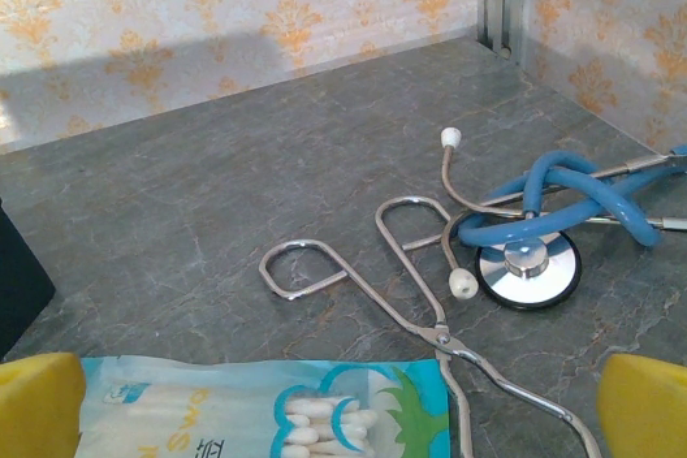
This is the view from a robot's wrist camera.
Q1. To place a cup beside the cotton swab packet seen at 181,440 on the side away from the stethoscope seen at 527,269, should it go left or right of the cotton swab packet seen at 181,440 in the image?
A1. Left

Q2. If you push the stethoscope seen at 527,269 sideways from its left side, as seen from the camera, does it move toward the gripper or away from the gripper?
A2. Away from the gripper

